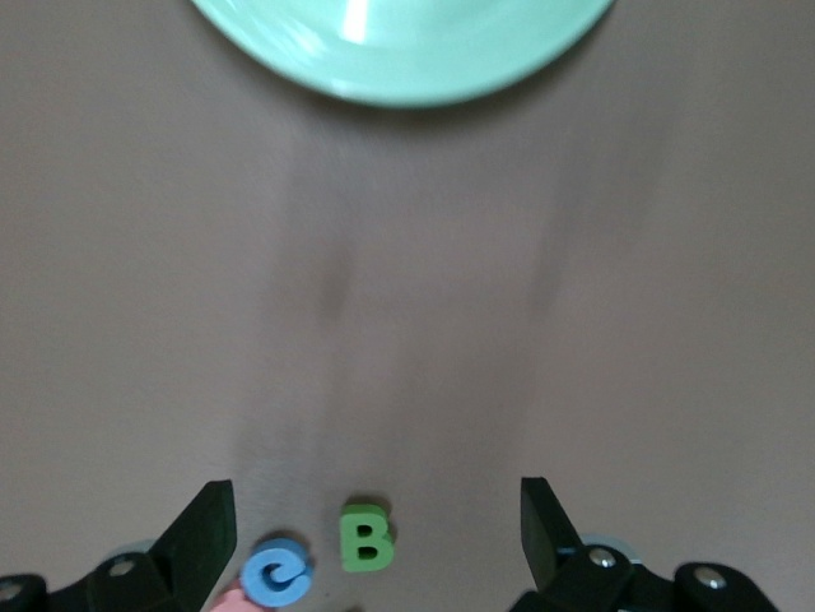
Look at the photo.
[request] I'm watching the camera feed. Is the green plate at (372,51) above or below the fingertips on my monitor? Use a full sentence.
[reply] The green plate at (372,51) appears above the fingertips in the image.
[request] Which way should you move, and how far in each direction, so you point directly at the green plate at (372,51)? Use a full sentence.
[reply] The sideways and vertical offset from the gripper's axis to the green plate at (372,51) is 0.4 cm left and 15.8 cm up.
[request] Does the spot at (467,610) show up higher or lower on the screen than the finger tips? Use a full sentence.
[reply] In the image, the spot at (467,610) appears lower than the finger tips.
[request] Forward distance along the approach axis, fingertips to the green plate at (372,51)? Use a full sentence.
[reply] To be level with the green plate at (372,51), the gripper must still advance 5.2 cm.
